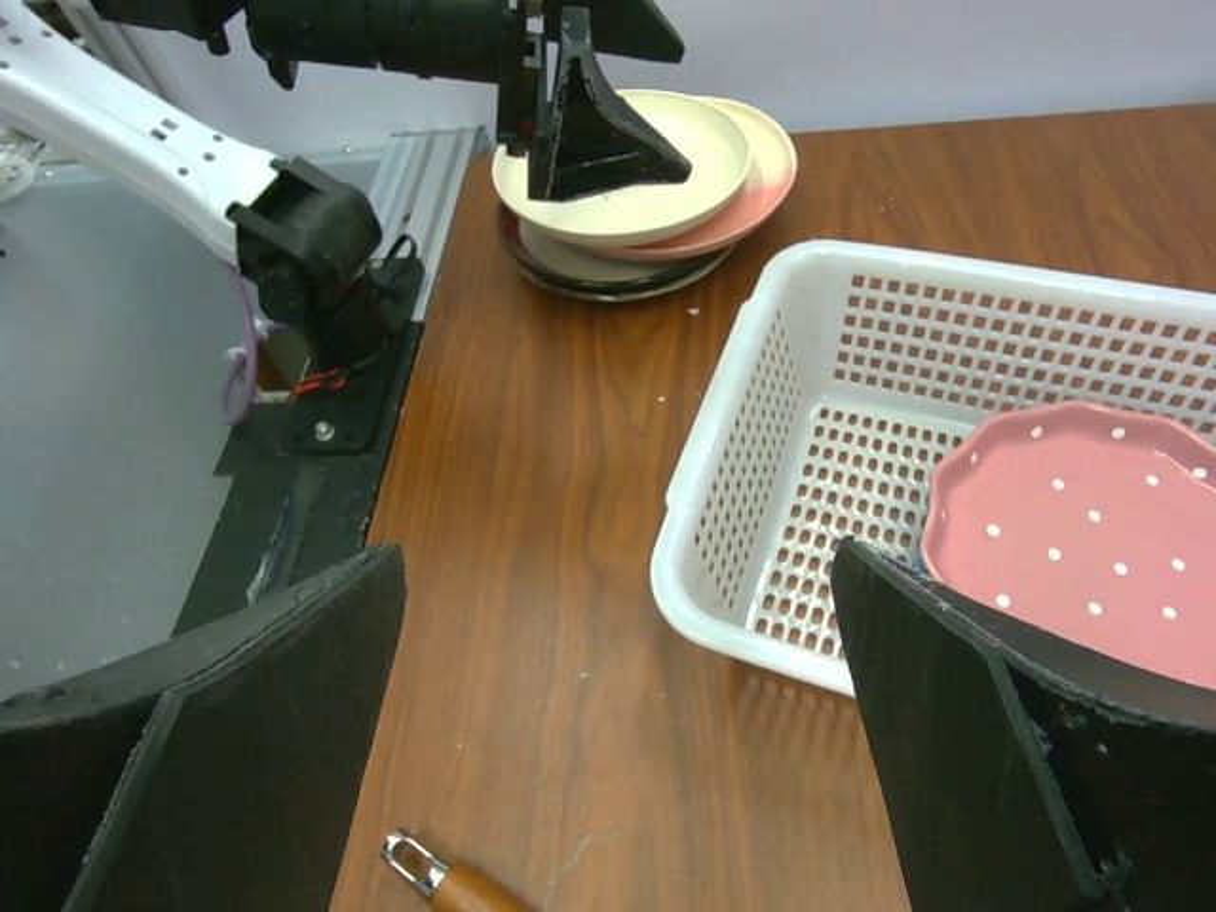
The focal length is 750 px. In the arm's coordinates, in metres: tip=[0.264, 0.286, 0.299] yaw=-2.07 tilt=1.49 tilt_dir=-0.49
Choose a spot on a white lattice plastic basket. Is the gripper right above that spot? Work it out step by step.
White lattice plastic basket: pixel (867, 356)
Where the gripper would land: (681, 819)
Error right in the picture ≈ 0.134 m
Error up in the picture ≈ 0.262 m
Picture right, in the arm's axes = (cos(yaw), sin(yaw)) = (cos(-2.07), sin(-2.07)) = (-0.479, -0.878)
Picture up, in the arm's axes = (-sin(yaw), cos(yaw)) = (0.878, -0.479)
Move = error right × picture right + error up × picture up = 0.134 × (-0.479, -0.878) + 0.262 × (0.878, -0.479) = (0.166, -0.243) m
Goal = tip + move = (0.264, 0.286) + (0.166, -0.243) = (0.430, 0.043) m
Length of the move = √(0.166² + (-0.243)²) = 0.294 m
Lined up (within 0.02 m)? 0.294 ≥ 0.02, so no
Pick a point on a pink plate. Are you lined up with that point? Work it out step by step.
Pink plate: pixel (1074, 508)
Where the gripper would land: (681, 819)
Error right in the picture ≈ 0.224 m
Error up in the picture ≈ 0.144 m
Picture right, in the arm's axes = (cos(yaw), sin(yaw)) = (cos(-2.07), sin(-2.07)) = (-0.479, -0.878)
Picture up, in the arm's axes = (-sin(yaw), cos(yaw)) = (0.878, -0.479)
Move = error right × picture right + error up × picture up = 0.224 × (-0.479, -0.878) + 0.144 × (0.878, -0.479) = (0.019, -0.266) m
Goal = tip + move = (0.264, 0.286) + (0.019, -0.266) = (0.283, 0.020) m
Length of the move = √(0.019² + (-0.266)²) = 0.267 m
Lined up (within 0.02 m)? 0.267 ≥ 0.02, so no
